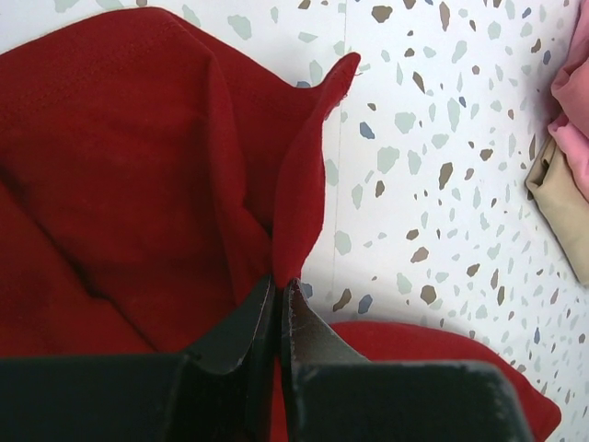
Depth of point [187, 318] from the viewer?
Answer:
194 mm
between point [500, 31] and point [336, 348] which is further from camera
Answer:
point [500, 31]
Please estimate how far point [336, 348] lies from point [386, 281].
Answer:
211 mm
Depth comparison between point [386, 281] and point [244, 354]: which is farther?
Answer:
point [386, 281]
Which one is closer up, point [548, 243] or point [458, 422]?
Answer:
point [458, 422]
